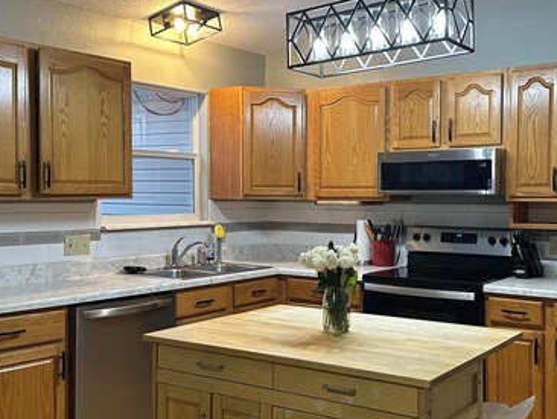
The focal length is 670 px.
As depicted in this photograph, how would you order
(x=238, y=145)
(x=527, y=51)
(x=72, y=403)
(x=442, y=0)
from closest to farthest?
1. (x=442, y=0)
2. (x=72, y=403)
3. (x=527, y=51)
4. (x=238, y=145)

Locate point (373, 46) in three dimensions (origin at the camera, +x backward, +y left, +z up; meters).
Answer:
(-2.44, -0.35, 0.60)

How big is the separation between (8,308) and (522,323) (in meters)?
2.43

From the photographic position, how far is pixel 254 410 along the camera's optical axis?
2089 millimetres

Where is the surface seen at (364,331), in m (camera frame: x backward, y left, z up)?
(-2.34, -0.31, -0.43)

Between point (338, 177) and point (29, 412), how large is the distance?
2.28 meters

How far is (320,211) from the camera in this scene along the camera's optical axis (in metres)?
4.92

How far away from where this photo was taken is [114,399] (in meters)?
3.40

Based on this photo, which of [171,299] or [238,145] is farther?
[238,145]

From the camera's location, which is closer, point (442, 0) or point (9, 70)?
point (442, 0)

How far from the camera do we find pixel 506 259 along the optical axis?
394 cm

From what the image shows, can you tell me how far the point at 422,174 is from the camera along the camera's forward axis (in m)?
3.93

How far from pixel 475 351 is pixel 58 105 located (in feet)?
7.98

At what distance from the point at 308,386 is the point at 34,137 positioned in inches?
82.8

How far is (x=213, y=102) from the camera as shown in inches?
185

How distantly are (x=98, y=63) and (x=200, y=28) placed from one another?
914mm

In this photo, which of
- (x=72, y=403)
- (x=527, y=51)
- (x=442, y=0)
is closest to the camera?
(x=442, y=0)

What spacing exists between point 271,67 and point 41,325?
2772 mm

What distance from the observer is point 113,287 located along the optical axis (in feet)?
11.4

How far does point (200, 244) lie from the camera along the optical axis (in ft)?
15.1

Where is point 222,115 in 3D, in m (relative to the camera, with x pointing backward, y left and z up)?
(-4.65, 0.37, 0.65)

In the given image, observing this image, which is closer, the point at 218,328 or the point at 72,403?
the point at 218,328

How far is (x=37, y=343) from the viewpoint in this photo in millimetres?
3092
